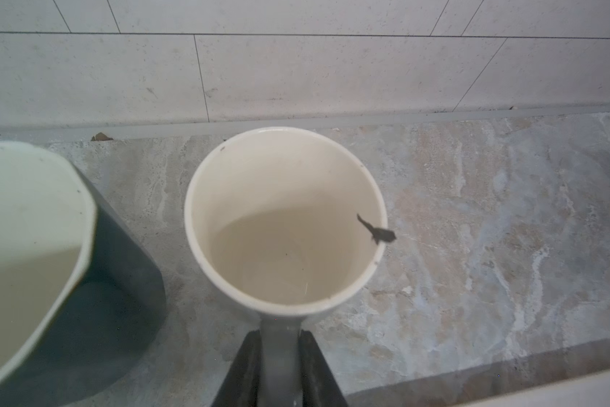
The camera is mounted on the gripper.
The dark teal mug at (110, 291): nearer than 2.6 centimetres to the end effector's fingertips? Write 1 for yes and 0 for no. 0
